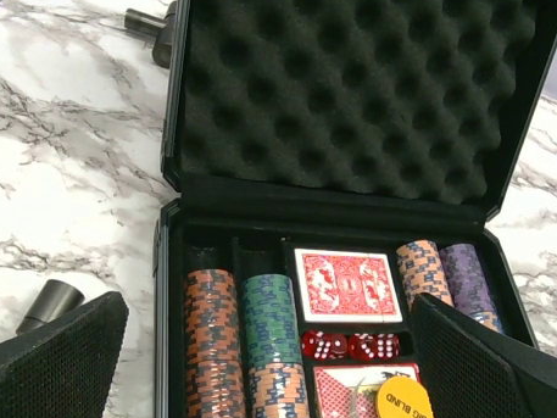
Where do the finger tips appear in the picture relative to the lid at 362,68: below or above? The finger tips appear below the lid at 362,68 in the picture.
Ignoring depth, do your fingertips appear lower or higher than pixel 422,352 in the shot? In the shot, the fingertips appear higher than pixel 422,352.
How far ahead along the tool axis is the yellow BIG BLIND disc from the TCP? The remaining forward travel before the fingers are even with the yellow BIG BLIND disc is 0.045 meters.
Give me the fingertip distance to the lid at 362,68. The lid at 362,68 lies roughly 0.297 meters from the fingertips.
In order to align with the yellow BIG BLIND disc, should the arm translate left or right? To line up with the yellow BIG BLIND disc, the gripper must shift right.
